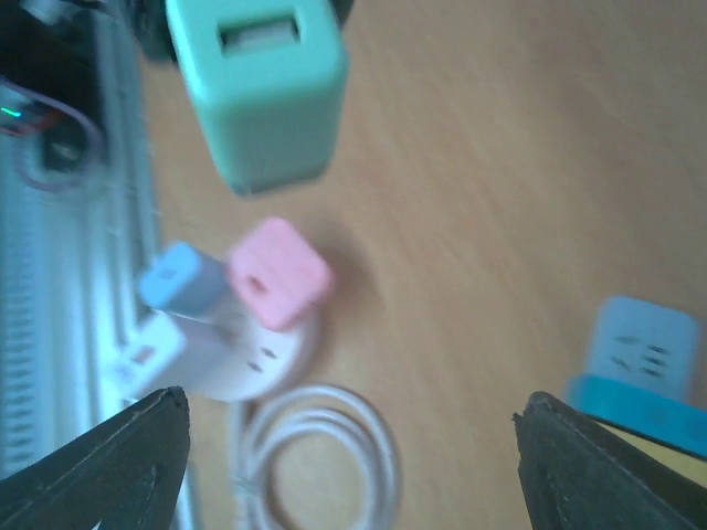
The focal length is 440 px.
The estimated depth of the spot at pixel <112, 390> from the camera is 13.2 inches.
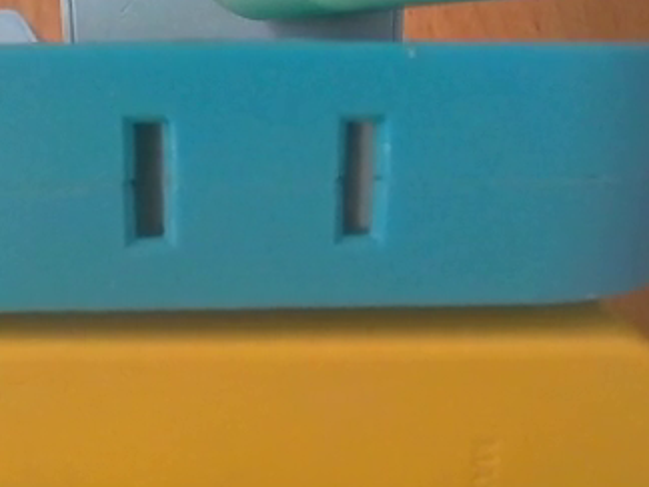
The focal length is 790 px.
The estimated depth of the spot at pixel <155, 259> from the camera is 1.9 inches.
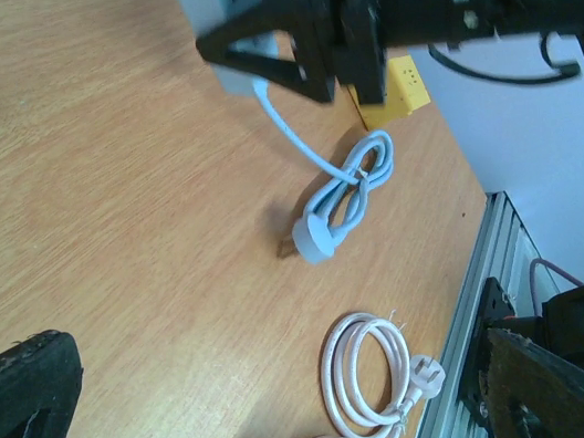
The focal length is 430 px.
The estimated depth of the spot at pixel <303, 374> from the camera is 12.9 inches.
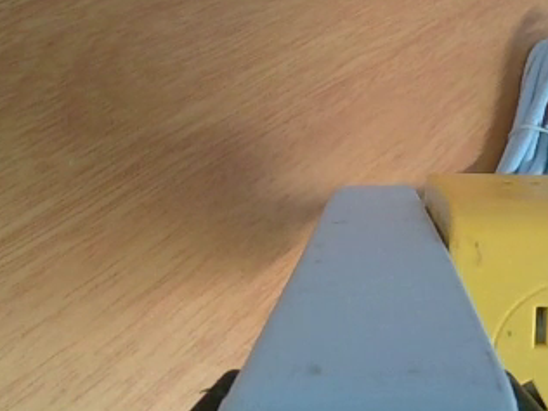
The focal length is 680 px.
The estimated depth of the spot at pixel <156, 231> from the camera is 8.7 inches.
